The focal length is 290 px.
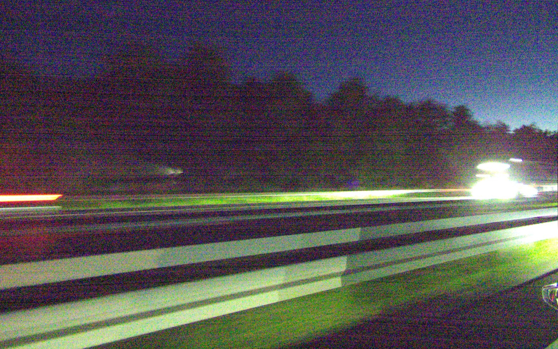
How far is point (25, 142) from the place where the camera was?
19799 millimetres

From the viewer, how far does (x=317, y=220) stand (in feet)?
20.6

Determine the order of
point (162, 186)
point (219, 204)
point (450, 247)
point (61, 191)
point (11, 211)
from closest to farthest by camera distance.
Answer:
point (450, 247)
point (11, 211)
point (61, 191)
point (219, 204)
point (162, 186)

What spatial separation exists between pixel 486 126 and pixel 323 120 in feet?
147

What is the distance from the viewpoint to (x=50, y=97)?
76.6 ft

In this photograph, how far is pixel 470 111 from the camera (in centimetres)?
4993

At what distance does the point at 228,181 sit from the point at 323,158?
1189cm

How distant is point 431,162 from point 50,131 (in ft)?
149

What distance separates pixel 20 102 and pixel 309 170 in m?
25.5

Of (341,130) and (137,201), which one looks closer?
(137,201)

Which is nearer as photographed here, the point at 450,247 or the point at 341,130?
the point at 450,247

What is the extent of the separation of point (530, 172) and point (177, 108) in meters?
40.5

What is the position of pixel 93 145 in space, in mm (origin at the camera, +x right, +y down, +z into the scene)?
(-14228, -2229, 21656)

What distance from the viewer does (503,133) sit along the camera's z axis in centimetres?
6180

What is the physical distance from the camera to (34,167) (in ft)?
65.8

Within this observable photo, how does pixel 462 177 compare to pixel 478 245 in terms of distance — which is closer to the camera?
pixel 478 245

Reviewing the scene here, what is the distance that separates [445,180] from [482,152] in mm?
12994

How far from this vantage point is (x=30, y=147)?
64.4 feet

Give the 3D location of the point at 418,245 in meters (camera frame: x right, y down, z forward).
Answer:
(2.13, 1.02, 4.43)

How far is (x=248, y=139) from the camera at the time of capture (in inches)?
1161

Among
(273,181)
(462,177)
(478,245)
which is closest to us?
(478,245)

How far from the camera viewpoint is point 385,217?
7.43 metres

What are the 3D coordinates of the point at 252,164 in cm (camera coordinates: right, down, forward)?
(-286, -117, 2895)
